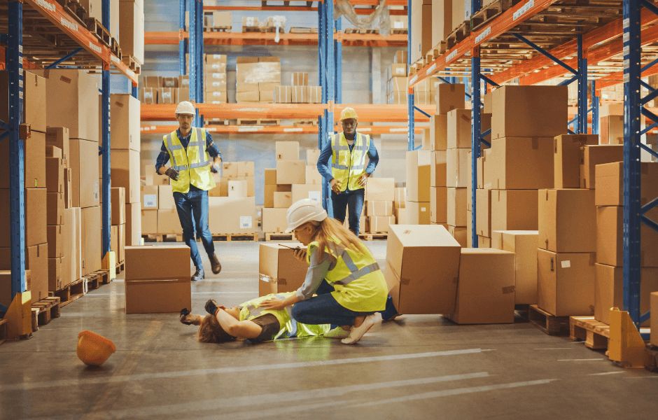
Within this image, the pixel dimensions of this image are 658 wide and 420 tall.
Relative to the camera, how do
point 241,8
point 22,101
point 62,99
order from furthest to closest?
point 241,8 > point 62,99 > point 22,101

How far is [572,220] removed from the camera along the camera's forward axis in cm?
507

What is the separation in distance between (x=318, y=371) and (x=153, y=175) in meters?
12.2

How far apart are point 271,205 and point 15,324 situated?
352 inches

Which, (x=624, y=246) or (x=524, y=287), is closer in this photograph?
(x=624, y=246)

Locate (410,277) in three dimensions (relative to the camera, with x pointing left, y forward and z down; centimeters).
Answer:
(-65, 544, 54)

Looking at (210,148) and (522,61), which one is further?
(522,61)

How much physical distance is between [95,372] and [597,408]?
279 centimetres

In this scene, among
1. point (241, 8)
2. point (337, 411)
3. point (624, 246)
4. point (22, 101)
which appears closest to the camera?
point (337, 411)

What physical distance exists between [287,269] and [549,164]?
2718 millimetres

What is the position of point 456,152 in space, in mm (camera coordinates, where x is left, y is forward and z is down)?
(-1572, 8406, -711)

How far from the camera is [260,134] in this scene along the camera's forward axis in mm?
18281

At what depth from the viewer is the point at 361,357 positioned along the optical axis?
4.41 meters

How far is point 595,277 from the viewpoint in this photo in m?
4.79

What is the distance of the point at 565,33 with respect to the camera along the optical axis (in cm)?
757

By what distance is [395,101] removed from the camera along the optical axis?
600 inches

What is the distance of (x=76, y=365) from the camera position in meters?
4.24

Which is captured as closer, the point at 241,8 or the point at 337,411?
the point at 337,411

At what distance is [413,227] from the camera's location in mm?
5793

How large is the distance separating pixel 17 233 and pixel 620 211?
4204mm

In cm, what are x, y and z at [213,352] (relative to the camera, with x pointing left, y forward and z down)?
(77, 454, 95)

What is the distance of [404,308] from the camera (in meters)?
5.53

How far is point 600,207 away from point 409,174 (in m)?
5.91
